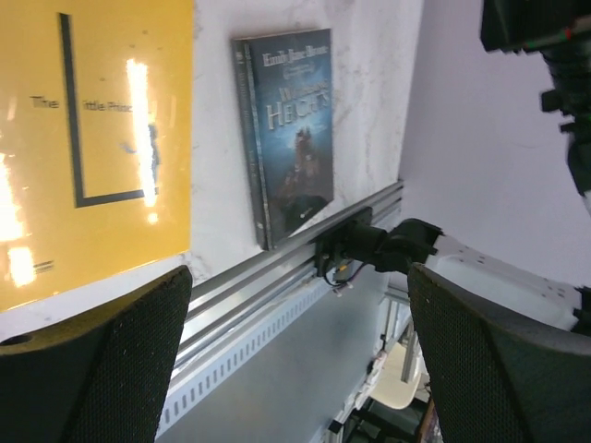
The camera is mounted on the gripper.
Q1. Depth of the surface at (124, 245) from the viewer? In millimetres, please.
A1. 260 millimetres.

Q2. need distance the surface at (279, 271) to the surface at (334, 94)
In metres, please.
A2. 0.250 metres.

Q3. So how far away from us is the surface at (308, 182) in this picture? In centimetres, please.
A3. 44.1 centimetres.

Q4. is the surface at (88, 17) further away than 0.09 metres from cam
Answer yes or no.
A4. Yes.

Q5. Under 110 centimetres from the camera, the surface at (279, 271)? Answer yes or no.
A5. Yes.

